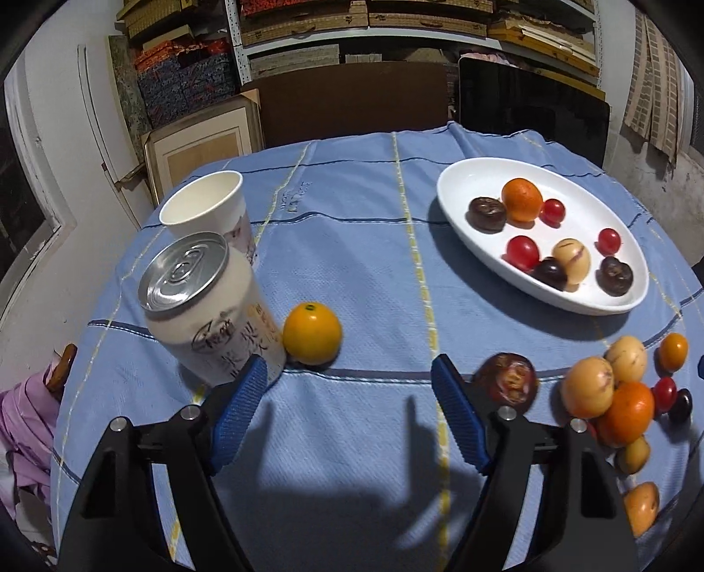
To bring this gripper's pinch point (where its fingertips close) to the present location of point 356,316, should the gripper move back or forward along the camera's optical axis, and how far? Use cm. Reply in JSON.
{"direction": "forward", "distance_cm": 6.1}

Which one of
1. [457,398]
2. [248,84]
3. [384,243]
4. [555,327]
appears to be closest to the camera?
[457,398]

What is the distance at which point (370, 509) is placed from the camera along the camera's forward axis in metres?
0.108

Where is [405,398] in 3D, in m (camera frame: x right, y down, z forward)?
(0.034, 0.064, 0.149)

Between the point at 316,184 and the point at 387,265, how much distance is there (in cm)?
18.1

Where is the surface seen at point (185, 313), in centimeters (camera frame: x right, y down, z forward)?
(-6.9, 1.0, 10.0)

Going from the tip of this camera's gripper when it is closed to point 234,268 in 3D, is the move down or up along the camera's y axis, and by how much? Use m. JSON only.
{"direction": "up", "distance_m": 0.045}

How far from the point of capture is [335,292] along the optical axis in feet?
0.682

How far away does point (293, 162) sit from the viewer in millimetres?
404

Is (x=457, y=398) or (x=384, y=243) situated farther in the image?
(x=384, y=243)

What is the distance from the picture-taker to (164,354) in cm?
17.4

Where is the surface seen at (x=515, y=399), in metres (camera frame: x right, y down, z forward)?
(0.091, 0.060, 0.118)

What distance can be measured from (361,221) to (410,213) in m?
0.053

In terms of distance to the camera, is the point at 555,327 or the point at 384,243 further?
the point at 384,243

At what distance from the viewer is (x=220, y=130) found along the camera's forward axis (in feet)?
3.088

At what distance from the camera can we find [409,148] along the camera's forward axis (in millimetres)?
396

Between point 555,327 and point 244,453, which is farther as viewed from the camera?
point 555,327

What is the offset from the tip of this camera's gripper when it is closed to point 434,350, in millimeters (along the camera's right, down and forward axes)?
(56, 4, 35)

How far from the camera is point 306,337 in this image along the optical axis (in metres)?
0.153

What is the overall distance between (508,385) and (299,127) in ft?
3.966

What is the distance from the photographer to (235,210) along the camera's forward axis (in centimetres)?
18.1

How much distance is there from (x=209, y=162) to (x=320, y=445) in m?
1.264

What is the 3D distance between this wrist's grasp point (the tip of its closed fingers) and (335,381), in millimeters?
39

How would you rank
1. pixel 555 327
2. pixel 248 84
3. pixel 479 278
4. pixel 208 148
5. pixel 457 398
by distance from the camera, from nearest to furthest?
pixel 457 398 → pixel 555 327 → pixel 479 278 → pixel 248 84 → pixel 208 148

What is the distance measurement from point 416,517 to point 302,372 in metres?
0.113

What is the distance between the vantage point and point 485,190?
0.897 ft

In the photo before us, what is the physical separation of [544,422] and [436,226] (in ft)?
0.654
